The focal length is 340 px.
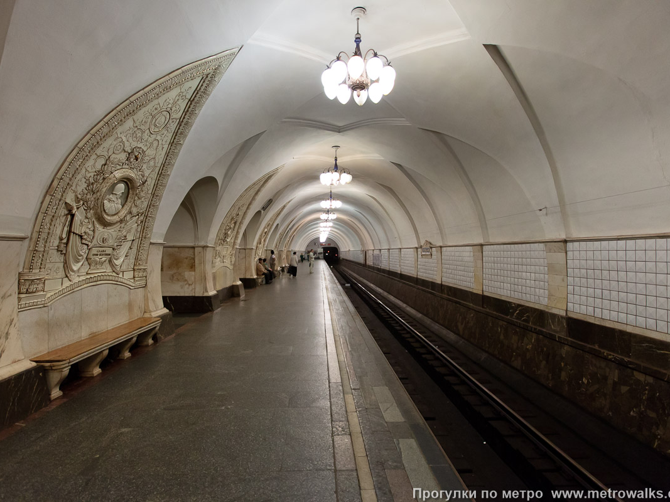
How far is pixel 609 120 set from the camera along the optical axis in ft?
12.0

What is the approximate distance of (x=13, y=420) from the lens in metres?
2.84

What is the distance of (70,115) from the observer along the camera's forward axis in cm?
294

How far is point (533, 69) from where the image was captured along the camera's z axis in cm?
383

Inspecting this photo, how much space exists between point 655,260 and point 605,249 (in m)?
0.70

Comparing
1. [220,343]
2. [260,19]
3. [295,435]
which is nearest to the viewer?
[295,435]

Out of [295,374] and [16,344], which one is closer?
[16,344]

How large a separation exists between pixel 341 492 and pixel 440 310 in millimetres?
7993

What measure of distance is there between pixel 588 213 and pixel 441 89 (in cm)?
251

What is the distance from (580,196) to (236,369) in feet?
16.1

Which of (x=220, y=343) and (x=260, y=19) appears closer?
(x=260, y=19)

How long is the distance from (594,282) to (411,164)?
475 cm

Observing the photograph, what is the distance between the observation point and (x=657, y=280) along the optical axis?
3610 millimetres

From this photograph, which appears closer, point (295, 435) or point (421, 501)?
point (421, 501)

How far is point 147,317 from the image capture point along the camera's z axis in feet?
17.5

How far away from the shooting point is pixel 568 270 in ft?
16.3

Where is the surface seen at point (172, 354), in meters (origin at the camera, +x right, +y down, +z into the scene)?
(-2.36, 1.51, 4.92)

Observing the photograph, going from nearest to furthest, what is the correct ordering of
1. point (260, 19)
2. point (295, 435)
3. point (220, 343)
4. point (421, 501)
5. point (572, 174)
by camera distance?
point (421, 501) < point (295, 435) < point (260, 19) < point (572, 174) < point (220, 343)

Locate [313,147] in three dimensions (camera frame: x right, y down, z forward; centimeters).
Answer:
(-57, -270, 897)

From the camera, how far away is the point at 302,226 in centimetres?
3060

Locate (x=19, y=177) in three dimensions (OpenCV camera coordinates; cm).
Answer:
(-262, -61, 278)

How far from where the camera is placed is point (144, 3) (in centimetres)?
266

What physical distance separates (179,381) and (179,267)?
186 inches
